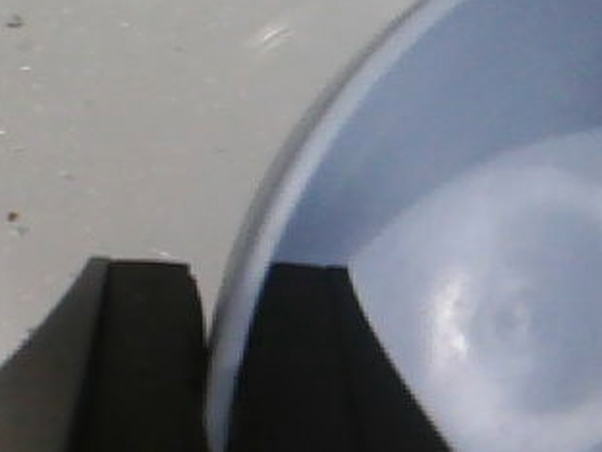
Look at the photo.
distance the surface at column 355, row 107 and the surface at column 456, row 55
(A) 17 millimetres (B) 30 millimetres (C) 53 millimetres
A
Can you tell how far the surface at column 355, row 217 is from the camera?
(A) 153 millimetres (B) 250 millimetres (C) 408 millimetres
A
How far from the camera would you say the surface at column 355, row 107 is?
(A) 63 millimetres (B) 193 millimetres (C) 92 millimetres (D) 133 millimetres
D
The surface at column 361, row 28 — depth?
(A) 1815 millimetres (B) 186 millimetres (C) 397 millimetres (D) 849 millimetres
B
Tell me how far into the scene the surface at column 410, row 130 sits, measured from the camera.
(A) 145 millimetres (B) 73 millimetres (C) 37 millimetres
A
